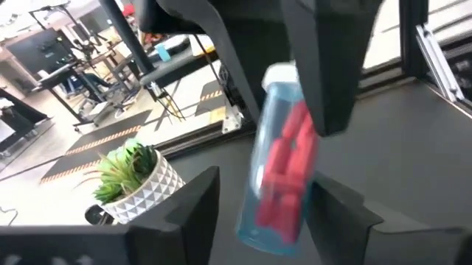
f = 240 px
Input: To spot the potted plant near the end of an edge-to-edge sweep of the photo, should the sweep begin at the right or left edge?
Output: right
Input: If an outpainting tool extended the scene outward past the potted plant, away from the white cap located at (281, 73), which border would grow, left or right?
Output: left
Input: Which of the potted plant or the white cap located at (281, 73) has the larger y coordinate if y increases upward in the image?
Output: the white cap
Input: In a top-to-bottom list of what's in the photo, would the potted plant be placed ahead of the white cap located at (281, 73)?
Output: no
